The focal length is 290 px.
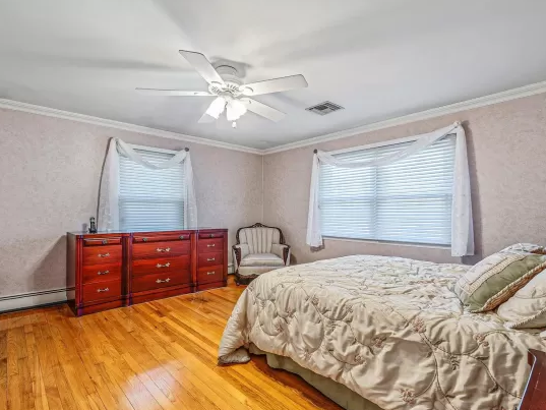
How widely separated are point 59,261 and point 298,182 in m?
3.55

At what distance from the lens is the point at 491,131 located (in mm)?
3103

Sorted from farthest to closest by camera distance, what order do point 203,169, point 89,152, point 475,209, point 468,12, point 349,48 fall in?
point 203,169 → point 89,152 → point 475,209 → point 349,48 → point 468,12

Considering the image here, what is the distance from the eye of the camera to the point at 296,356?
1.91 metres

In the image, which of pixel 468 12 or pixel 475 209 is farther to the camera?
pixel 475 209

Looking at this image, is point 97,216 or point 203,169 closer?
point 97,216

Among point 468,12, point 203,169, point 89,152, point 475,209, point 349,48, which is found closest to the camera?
point 468,12

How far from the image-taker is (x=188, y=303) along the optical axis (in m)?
3.65

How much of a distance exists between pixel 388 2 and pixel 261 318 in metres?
2.20

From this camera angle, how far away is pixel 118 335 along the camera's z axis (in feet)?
8.92

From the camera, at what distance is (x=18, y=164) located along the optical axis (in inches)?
133

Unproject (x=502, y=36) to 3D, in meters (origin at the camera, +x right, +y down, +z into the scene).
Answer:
(1.58, -1.16, 2.06)

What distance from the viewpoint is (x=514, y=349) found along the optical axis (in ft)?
3.96

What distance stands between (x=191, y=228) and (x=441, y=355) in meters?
3.77

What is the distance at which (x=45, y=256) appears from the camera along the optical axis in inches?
138

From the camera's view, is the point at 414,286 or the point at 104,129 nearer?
the point at 414,286

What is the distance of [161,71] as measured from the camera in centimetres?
252

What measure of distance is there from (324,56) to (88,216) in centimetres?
343

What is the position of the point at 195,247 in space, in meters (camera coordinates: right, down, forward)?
(-1.10, 0.61, 4.17)

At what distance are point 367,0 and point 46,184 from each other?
152 inches

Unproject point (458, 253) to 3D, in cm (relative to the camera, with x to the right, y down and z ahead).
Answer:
(200, 53, 318)

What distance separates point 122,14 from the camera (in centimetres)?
183

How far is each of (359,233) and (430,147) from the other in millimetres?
1453
